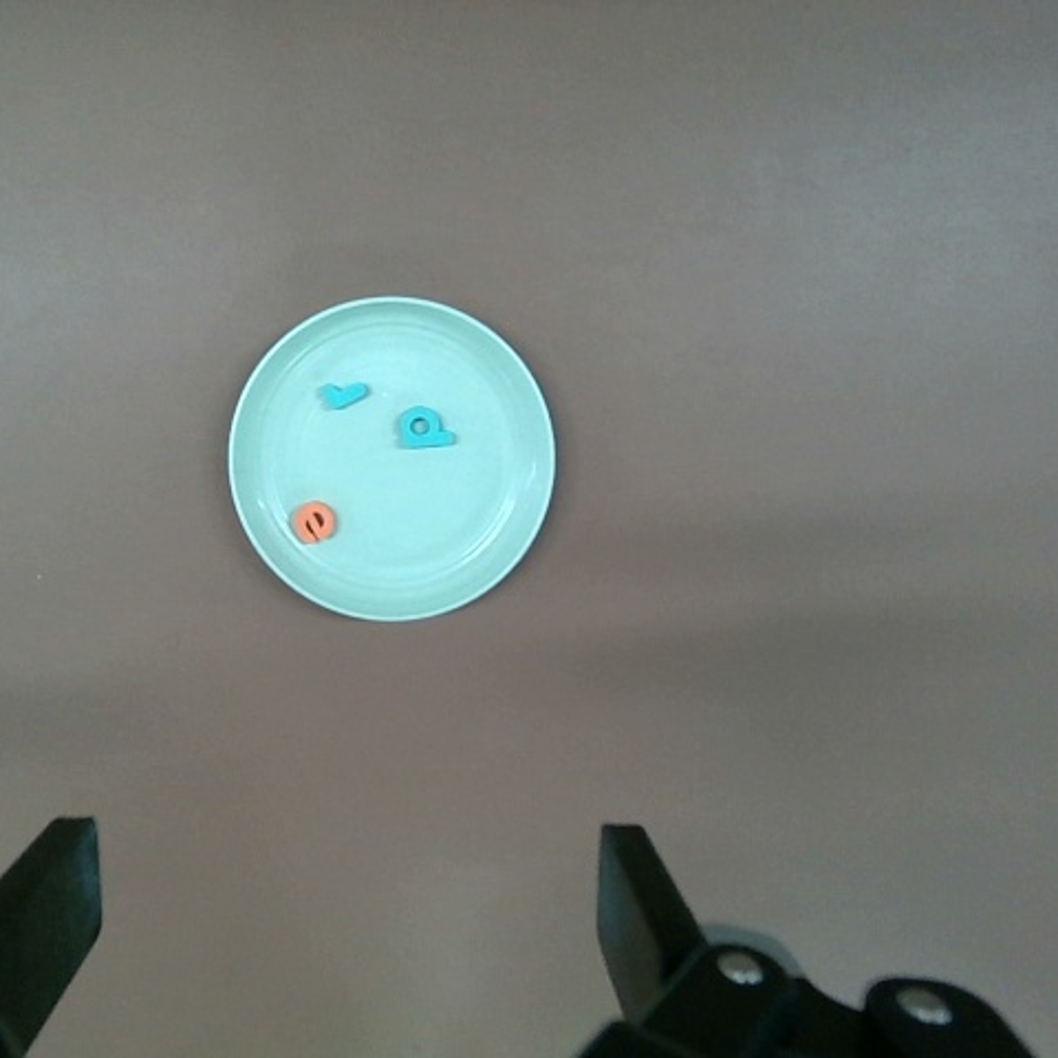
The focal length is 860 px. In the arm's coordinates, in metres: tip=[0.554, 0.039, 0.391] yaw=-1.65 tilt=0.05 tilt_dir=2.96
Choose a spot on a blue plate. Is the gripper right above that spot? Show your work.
Blue plate: at (391, 413)
Going straight down, the gripper lands at: (393, 526)
Error right in the image ≈ -0.001 m
Error up in the image ≈ 0.071 m
Image right, in the arm's axes = (cos(yaw), sin(yaw)) = (cos(-1.65), sin(-1.65)) = (-0.079, -0.997)
Image up, in the arm's axes = (-sin(yaw), cos(yaw)) = (0.997, -0.079)
Move = error right · image right + error up · image up = -0.001 · (-0.079, -0.997) + 0.071 · (0.997, -0.079) = (0.071, -0.005) m
Goal = tip + move = (0.554, 0.039) + (0.071, -0.005) = (0.625, 0.034) m
Distance to move = √(0.071² + (-0.005)²) = 0.071 m
Lined up (within 0.02 m)? 0.071 ≥ 0.02, so no
